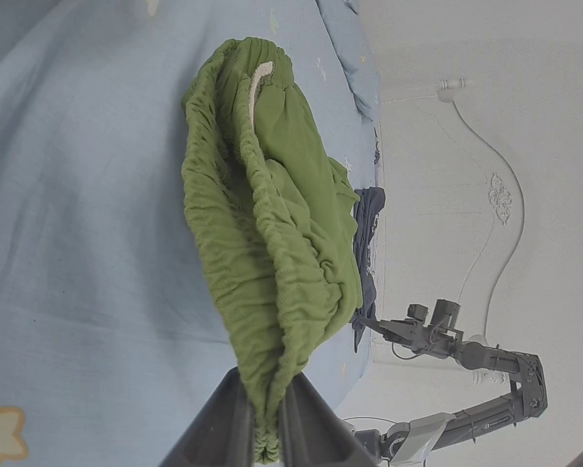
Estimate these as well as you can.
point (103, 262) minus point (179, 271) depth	-4cm
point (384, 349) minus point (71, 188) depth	84cm
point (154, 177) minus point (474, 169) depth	-86cm
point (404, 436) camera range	42cm
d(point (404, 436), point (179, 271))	57cm
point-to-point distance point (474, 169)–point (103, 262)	130cm
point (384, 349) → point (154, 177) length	103cm
